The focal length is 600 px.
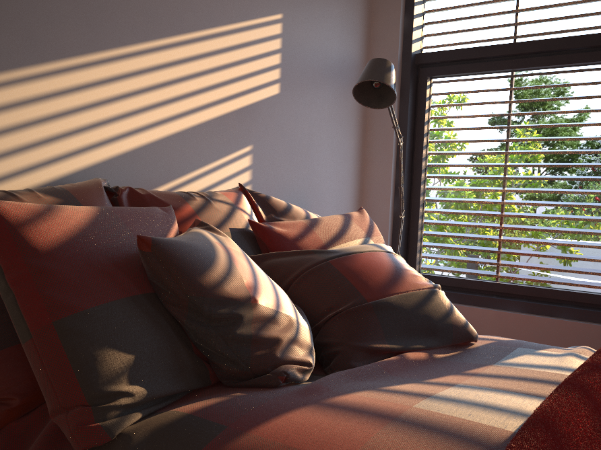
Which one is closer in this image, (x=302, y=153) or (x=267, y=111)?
(x=267, y=111)

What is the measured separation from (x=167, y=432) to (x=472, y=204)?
2665mm

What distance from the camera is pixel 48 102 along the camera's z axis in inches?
77.0

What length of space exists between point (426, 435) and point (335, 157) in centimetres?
243

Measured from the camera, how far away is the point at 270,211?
251 centimetres

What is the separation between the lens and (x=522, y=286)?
10.8ft

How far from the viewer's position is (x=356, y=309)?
1785 mm

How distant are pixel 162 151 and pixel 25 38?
0.64m

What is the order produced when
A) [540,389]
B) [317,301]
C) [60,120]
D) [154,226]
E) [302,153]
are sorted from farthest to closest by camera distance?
[302,153] → [60,120] → [317,301] → [154,226] → [540,389]

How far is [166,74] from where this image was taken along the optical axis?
2358 mm

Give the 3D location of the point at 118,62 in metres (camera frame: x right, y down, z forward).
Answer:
(-0.65, -0.58, 2.17)

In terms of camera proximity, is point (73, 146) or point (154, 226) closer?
point (154, 226)

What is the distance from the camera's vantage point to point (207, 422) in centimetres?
123

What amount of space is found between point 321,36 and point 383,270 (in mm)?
1723

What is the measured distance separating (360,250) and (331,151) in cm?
141

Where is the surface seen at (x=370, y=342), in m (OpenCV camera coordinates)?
(0.21, 0.35, 1.73)

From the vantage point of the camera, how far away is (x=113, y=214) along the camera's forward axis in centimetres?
158

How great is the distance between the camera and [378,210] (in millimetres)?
3640

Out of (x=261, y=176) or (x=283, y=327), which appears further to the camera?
(x=261, y=176)

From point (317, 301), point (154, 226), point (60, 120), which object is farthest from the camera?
point (60, 120)

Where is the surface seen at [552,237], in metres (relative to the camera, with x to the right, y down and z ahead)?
(1.36, 0.07, 3.24)

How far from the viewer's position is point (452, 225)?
11.7ft

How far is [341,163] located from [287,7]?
0.92 metres
